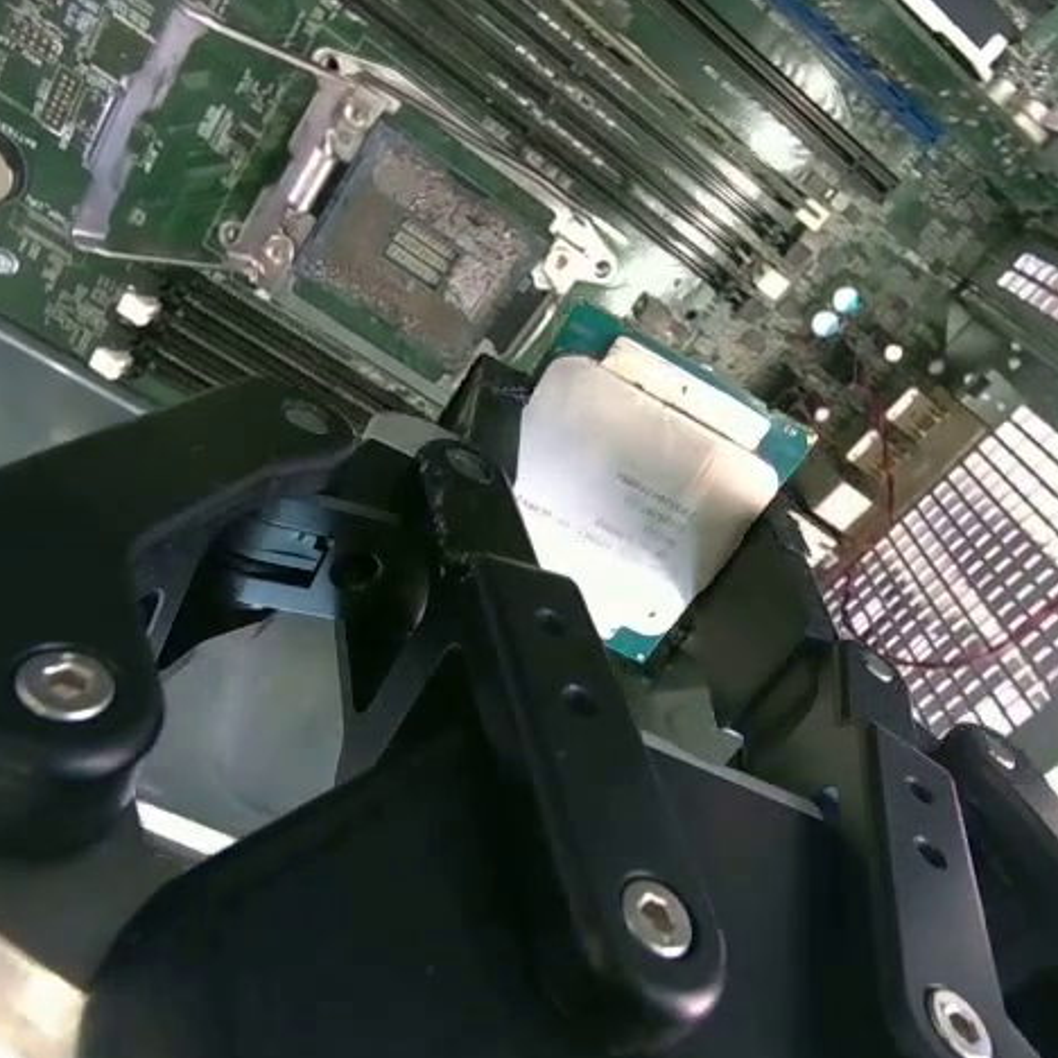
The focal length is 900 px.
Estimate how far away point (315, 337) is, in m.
0.281
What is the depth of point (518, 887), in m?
0.069
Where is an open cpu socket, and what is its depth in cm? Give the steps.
Position in the image: (414, 240)
Edge pixels: (109, 105), (561, 295)
Size in pixels = sqrt((561 - 109)**2 + (295 - 105)**2) = 490 px
Physical size ~ 13.1 cm
Depth = focal length * physical size / size in pixels = 900 * 13.1 / 490 = 24.1 cm
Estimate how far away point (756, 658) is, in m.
0.137
